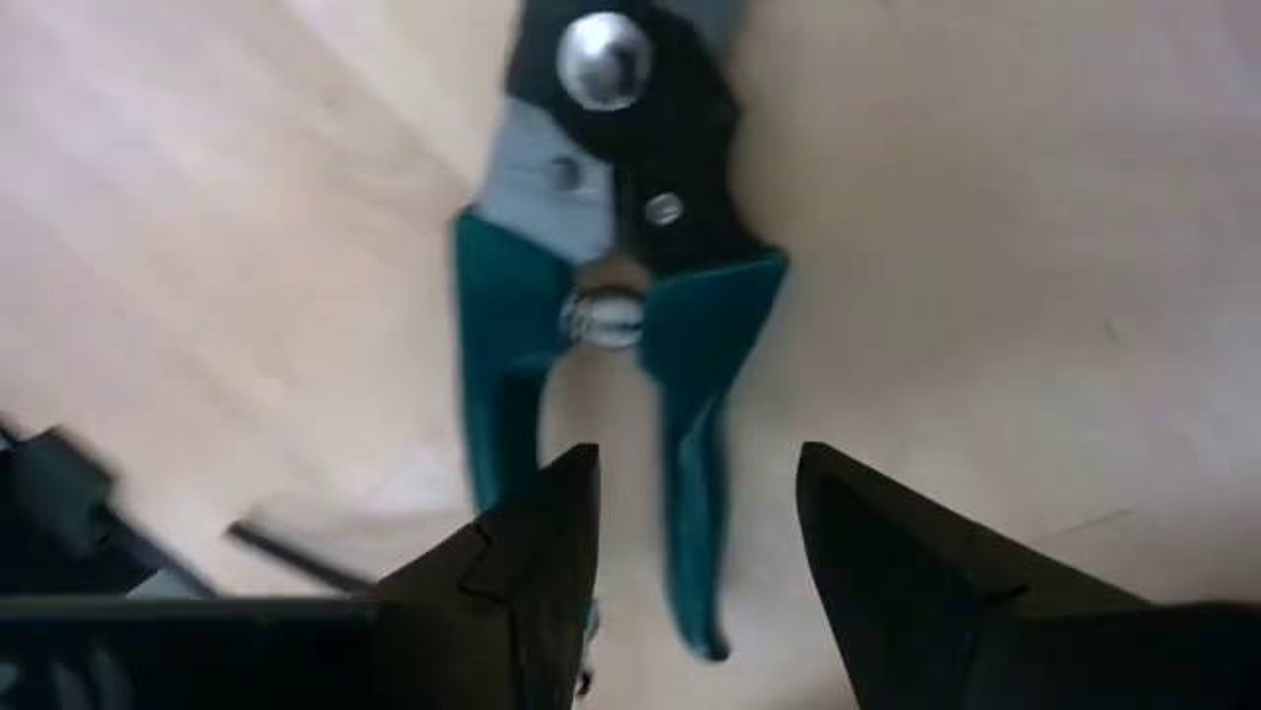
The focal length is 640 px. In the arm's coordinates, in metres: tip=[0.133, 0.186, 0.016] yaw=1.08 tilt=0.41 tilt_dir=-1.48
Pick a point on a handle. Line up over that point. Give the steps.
Handle: at (706, 308)
Where the gripper would land: (706, 439)
Gap right in the image ≈ -0.003 m
Gap up in the image ≈ 0.025 m
Image right, in the arm's axes = (cos(yaw), sin(yaw)) = (cos(1.08), sin(1.08)) = (0.471, 0.882)
Image up, in the arm's axes = (-sin(yaw), cos(yaw)) = (-0.882, 0.471)
Move = gap right × image right + gap up × image up = -0.003 × (0.471, 0.882) + 0.025 × (-0.882, 0.471) = (-0.023, 0.009) m
Goal = tip + move = (0.133, 0.186) + (-0.023, 0.009) = (0.110, 0.195) m
Length of the move = √((-0.023)² + 0.009²) = 0.025 m
Lined up to begin with (within 0.02 m)? 0.025 ≥ 0.02, so no
